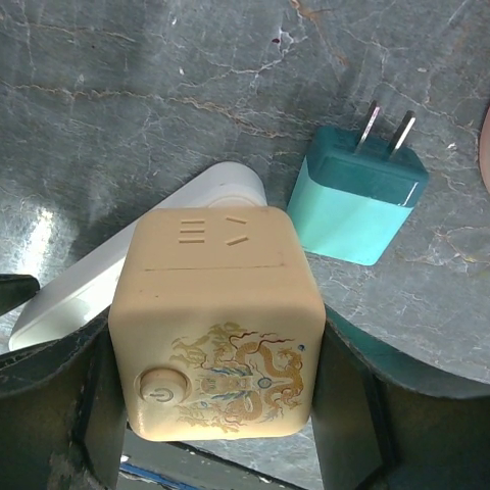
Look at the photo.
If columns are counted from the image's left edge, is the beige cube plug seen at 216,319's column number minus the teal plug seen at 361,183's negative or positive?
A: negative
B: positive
A
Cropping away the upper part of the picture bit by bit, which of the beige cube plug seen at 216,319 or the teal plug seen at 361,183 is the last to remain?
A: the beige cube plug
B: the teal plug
A
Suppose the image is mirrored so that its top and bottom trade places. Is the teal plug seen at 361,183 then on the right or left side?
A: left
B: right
B
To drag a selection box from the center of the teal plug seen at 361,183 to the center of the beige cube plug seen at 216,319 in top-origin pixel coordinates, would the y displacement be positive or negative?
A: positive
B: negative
A
